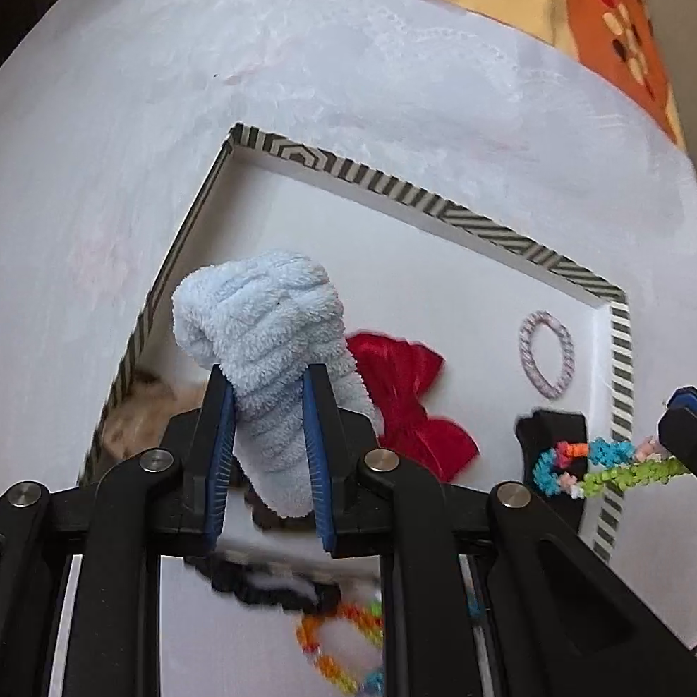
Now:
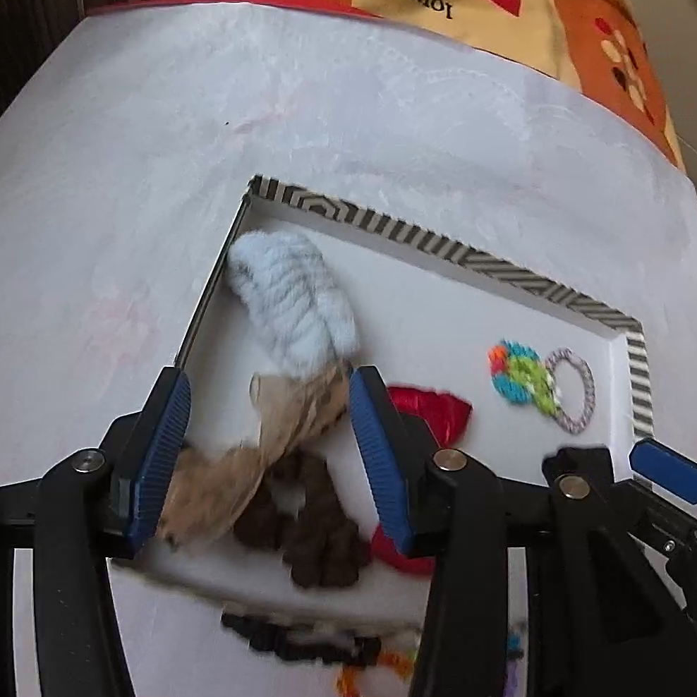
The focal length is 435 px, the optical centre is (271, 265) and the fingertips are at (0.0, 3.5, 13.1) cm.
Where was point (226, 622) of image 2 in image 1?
[189, 561]
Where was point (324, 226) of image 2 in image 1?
[303, 174]
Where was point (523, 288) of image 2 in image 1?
[503, 246]
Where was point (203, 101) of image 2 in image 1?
[194, 53]
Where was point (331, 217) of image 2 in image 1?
[310, 166]
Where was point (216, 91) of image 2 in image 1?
[207, 43]
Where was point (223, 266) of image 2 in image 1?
[200, 209]
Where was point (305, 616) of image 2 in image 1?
[262, 556]
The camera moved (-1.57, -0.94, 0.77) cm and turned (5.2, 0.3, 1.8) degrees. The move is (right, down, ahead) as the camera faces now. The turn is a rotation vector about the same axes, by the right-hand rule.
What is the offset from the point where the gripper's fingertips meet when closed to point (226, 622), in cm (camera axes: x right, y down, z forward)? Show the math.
Match in image 1: (189, 561)
Lens distortion: too large to triangulate
Depth ≈ 15.3 cm
Right of the camera ≈ -2.1 cm
Down from the camera ≈ 16.8 cm
Offset = (right, down, depth) − fingertips = (-2.1, 16.8, 15.3) − (0.0, 3.5, 13.1) = (-2.1, 13.3, 2.2) cm
Between the fingers? no
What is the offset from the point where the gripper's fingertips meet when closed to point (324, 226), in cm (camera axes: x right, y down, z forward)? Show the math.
Match in image 1: (303, 174)
Lens distortion: small
Without the rotation = (303, 174) rotated by (-5.2, -0.3, -1.8) degrees = (298, 214)
Shift in x = 298 − 324 = -26 px
Pixels from centre = 298 − 271 = 27 px
Depth = (focal length × move right − pixels from centre × move ahead) ÷ shift = (435 × (-1.57) − 27 × 0.77) ÷ (-26) = (-682.95 − 20.79) ÷ (-26) = -703.74 ÷ (-26) = 27.1 cm
Right of the camera = (x − centre x) × depth ÷ focal length = (324 − 271) × 27.1 ÷ 435 = 3.3 cm
Down from the camera = (y − centre y) × depth ÷ focal length = (226 − 265) × 27.1 ÷ 435 = -2.4 cm
Offset = (right, down, depth) − fingertips = (3.3, -2.4, 27.1) − (0.0, 3.5, 13.1) = (3.3, -5.9, 14.0) cm
Between the fingers? no
